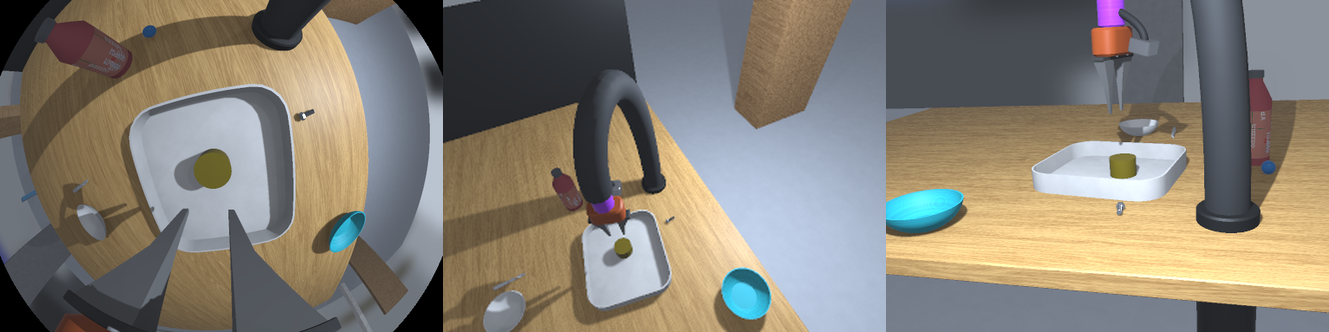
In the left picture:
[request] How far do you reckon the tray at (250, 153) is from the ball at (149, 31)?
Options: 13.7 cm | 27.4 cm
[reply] 27.4 cm
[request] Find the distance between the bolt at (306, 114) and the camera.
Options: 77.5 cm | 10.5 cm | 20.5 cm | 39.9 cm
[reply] 20.5 cm
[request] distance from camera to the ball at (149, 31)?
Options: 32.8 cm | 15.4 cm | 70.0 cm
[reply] 15.4 cm
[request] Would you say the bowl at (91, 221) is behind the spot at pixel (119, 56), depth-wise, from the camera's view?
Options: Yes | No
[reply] Yes
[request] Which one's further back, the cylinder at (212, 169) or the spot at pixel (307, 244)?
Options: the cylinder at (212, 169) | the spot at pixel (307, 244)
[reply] the spot at pixel (307, 244)
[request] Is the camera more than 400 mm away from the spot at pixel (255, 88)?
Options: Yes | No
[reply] No
